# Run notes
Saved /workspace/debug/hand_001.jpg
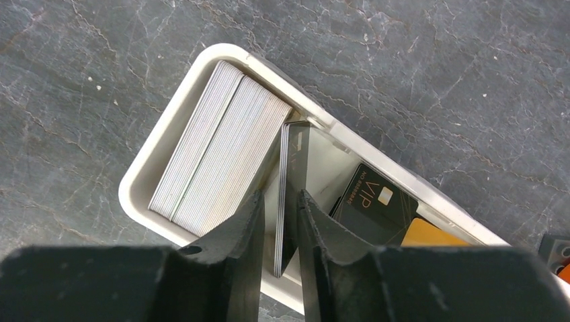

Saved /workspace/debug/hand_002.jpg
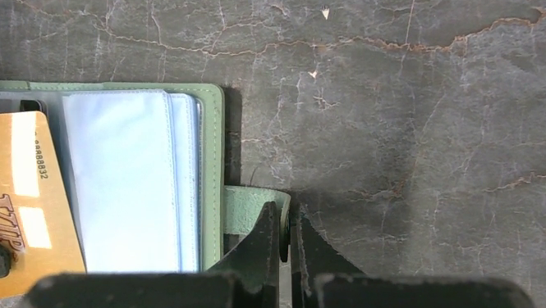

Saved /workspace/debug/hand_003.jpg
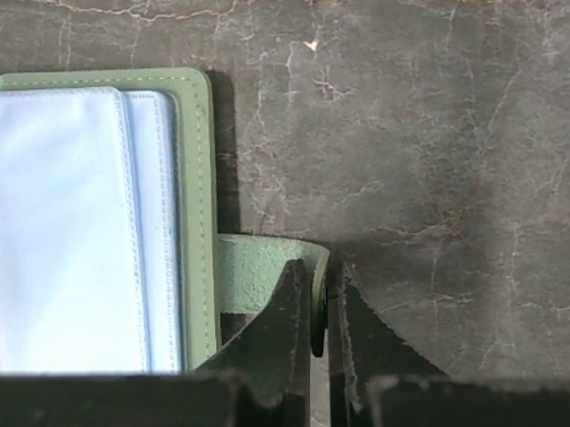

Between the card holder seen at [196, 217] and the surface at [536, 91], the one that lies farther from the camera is the card holder seen at [196, 217].
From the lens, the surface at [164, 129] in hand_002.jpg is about 15.2 cm away.
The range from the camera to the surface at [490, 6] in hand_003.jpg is 13.4 cm.
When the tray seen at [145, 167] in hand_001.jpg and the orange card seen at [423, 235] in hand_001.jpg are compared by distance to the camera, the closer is the tray.
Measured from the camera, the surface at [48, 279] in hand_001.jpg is 3.2 cm away.
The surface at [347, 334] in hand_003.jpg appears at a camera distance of 9.4 cm.
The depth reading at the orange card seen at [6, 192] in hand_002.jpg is 15.9 cm.
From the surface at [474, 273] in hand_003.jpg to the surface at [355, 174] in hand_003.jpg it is 4.0 cm.
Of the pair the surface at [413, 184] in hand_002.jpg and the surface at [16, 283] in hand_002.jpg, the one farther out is the surface at [16, 283] in hand_002.jpg.
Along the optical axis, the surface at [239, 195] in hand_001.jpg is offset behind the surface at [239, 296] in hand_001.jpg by 8.3 cm.
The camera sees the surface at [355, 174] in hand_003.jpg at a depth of 14.7 cm.
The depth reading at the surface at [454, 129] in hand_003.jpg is 14.0 cm.
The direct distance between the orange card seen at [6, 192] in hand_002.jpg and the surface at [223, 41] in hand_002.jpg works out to 11.6 cm.
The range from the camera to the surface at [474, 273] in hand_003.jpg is 14.5 cm.
